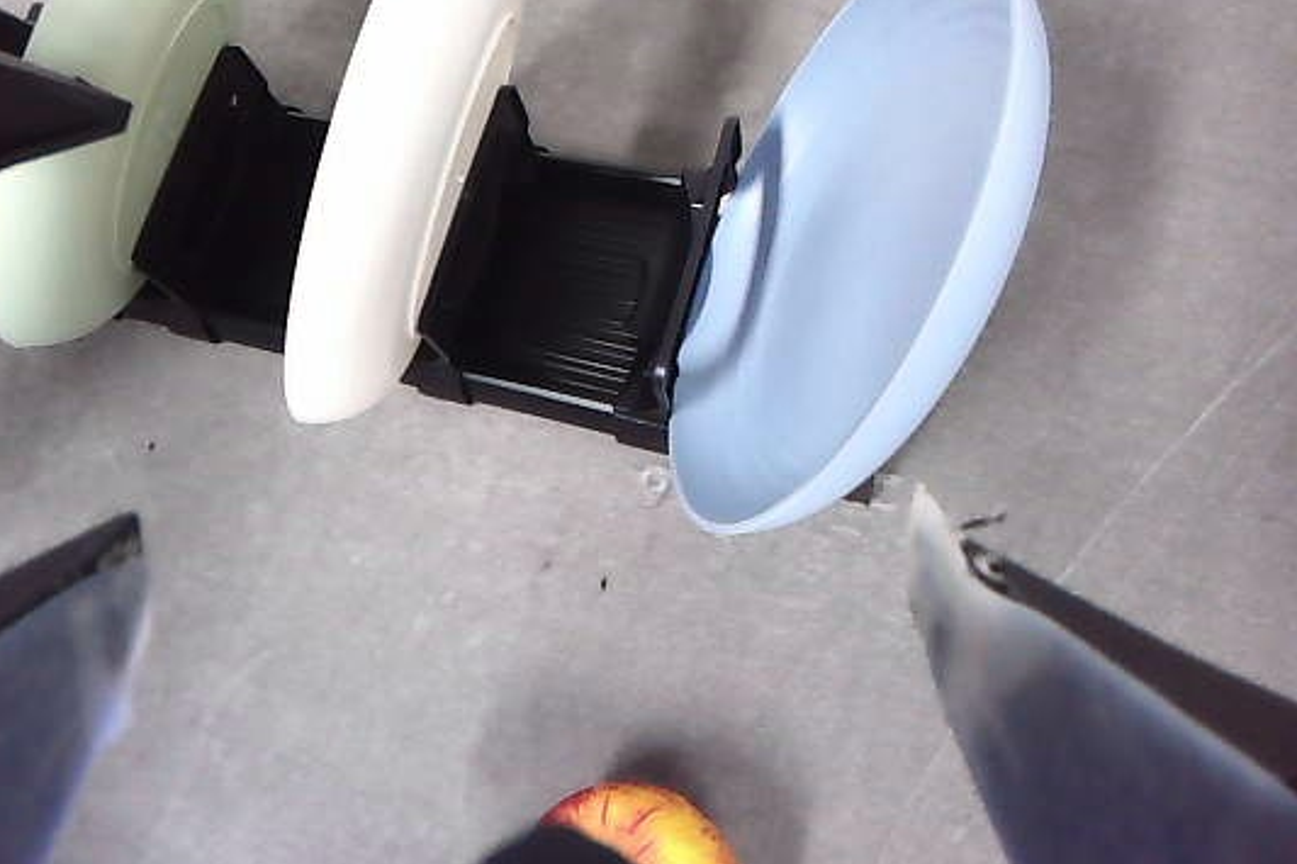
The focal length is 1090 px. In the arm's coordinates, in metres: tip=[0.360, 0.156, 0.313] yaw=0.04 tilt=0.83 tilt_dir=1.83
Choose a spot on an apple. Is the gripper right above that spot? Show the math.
Apple: pixel (641, 855)
Spot straight below the gripper: (716, 748)
Gap right in the picture ≈ -0.020 m
Gap up in the picture ≈ -0.034 m
Picture right, in the arm's axes = (cos(yaw), sin(yaw)) = (cos(0.04), sin(0.04)) = (0.999, 0.040)
Picture up, in the arm's axes = (-sin(yaw), cos(yaw)) = (-0.040, 0.999)
Move = gap right × picture right + gap up × picture up = -0.020 × (0.999, 0.040) + (-0.034) × (-0.040, 0.999) = (-0.019, -0.035) m
Goal = tip + move = (0.360, 0.156) + (-0.019, -0.035) = (0.341, 0.121) m
Distance to move = √((-0.019)² + (-0.035)²) = 0.040 m
Lined up (within 0.02 m)? 0.040 ≥ 0.02, so no
